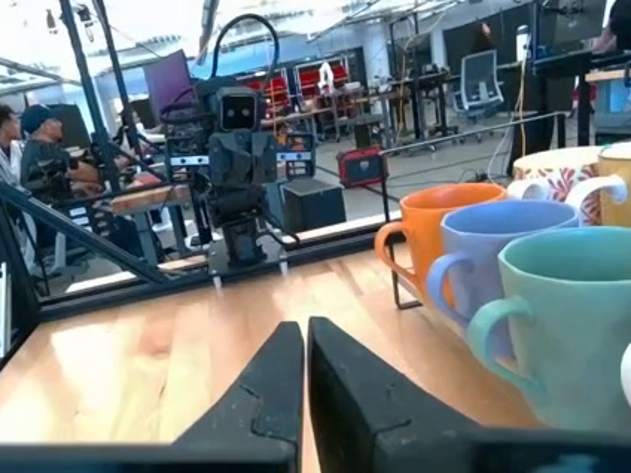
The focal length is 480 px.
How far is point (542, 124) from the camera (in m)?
3.805
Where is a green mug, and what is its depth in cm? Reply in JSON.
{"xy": [613, 284], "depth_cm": 22.9}
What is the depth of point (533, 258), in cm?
30.3
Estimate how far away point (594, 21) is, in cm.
309.0
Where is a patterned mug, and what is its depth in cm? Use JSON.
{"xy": [554, 170], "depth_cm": 42.7}
